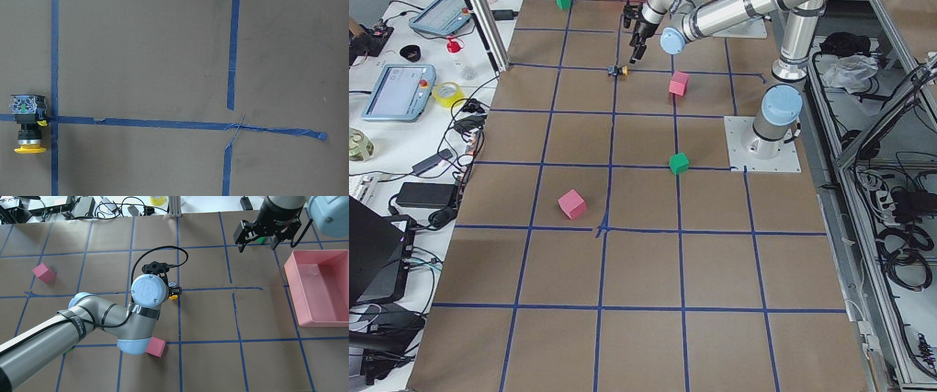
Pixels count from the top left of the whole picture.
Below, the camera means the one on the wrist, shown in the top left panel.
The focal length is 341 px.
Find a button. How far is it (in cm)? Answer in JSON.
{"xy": [27, 122], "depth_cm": 44.3}
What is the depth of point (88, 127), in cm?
47.3
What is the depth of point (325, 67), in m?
0.457
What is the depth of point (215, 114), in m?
0.467
